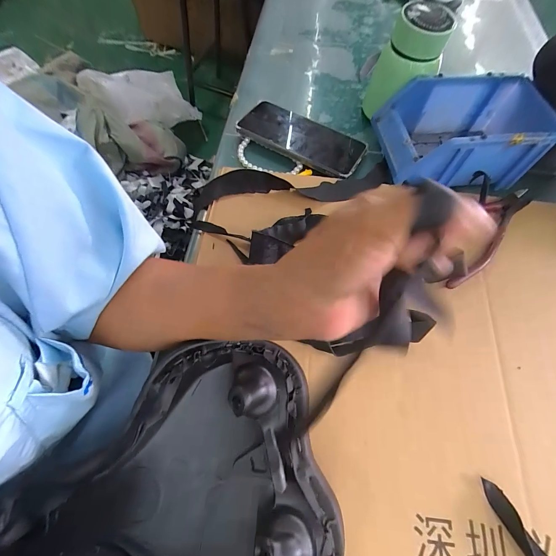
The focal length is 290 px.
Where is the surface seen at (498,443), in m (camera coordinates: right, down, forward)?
(0.177, 0.133, 0.233)

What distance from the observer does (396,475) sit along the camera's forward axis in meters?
0.226

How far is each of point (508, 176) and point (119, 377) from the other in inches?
20.06

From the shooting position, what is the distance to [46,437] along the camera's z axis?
0.211 meters

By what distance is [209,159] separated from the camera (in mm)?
1492

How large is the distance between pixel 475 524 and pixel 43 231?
1.147 ft

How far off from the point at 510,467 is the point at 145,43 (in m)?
2.676

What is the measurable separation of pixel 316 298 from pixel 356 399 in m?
0.144

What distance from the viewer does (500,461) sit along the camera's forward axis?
22.9 cm

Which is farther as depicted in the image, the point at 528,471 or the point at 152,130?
the point at 152,130

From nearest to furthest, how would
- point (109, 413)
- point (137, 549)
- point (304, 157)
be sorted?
1. point (137, 549)
2. point (109, 413)
3. point (304, 157)

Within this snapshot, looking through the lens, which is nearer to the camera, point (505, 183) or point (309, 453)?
point (309, 453)

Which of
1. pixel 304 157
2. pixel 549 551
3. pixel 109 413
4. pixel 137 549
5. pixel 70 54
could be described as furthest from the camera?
pixel 70 54

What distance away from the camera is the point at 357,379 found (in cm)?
24.7

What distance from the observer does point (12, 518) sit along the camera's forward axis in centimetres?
18.8

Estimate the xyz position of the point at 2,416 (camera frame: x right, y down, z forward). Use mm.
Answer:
(-146, 73, 153)

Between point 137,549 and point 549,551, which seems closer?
point 137,549

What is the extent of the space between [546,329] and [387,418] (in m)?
0.190

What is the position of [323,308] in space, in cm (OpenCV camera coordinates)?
(2.4, 1.6, 14.9)

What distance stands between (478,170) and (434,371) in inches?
9.99

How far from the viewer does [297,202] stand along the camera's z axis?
33.5cm

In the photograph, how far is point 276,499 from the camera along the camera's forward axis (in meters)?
0.184

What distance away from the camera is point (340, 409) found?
246 mm
